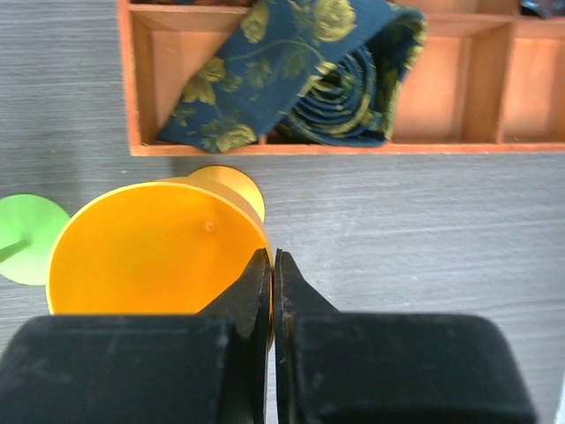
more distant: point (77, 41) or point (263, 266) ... point (77, 41)
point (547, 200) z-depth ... 32 cm
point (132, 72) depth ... 21 cm
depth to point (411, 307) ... 32 cm
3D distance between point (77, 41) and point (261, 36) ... 14 cm
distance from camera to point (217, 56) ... 23 cm
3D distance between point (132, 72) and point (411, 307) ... 30 cm
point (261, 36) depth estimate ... 21 cm
